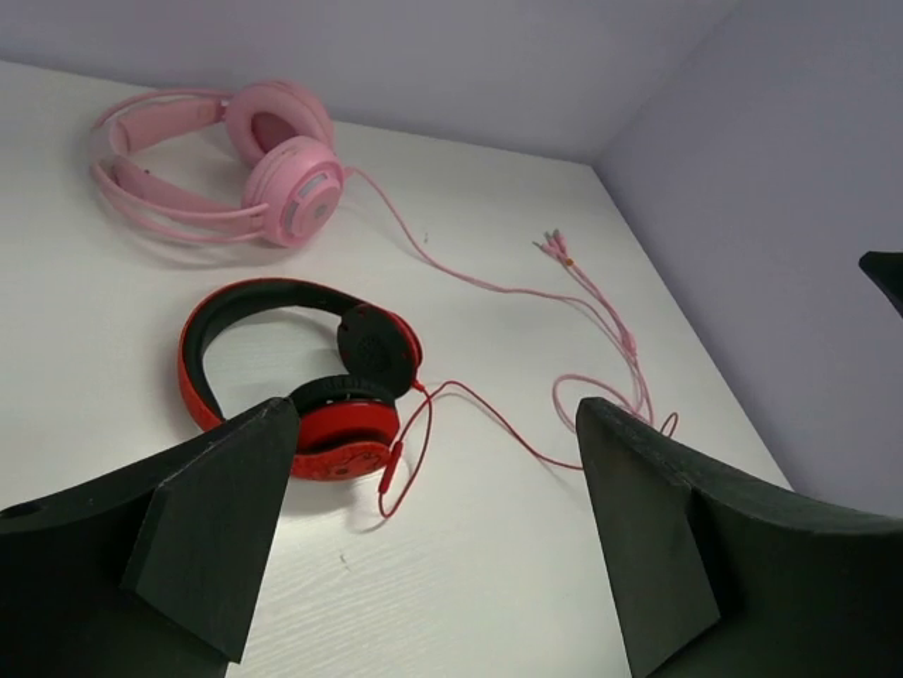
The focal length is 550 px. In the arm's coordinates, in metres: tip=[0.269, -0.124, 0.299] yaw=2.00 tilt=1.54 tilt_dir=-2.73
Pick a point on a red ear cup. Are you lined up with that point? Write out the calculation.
Red ear cup: pixel (377, 345)
Going straight down, the gripper lands at: (224, 614)
Offset right in the image ≈ 0.066 m
Offset up in the image ≈ 0.205 m
Image right, in the arm's axes = (cos(yaw), sin(yaw)) = (cos(2.00), sin(2.00)) = (-0.416, 0.909)
Image up, in the arm's axes = (-sin(yaw), cos(yaw)) = (-0.909, -0.416)
Move = offset right * image right + offset up * image up = 0.066 * (-0.416, 0.909) + 0.205 * (-0.909, -0.416) = (-0.214, -0.025) m
Target = tip + move = (0.269, -0.124) + (-0.214, -0.025) = (0.055, -0.149) m
Distance to move = sqrt((-0.214)^2 + (-0.025)^2) = 0.215 m
Lined up (within 0.02 m)? 0.215 >= 0.02, so no
